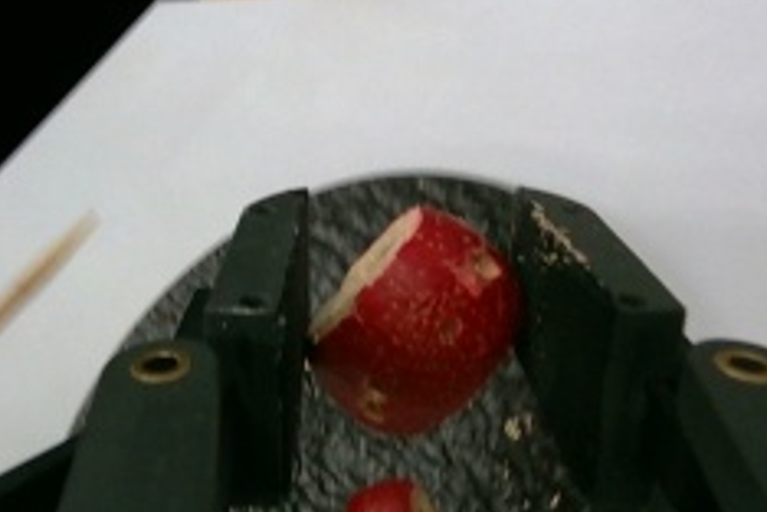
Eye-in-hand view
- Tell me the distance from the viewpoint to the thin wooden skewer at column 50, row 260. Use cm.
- 41.1 cm
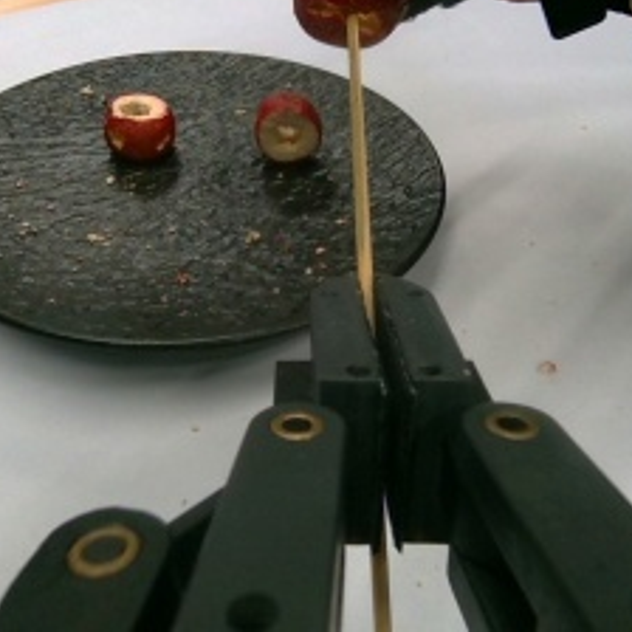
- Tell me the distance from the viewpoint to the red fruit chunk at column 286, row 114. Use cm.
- 25.8 cm
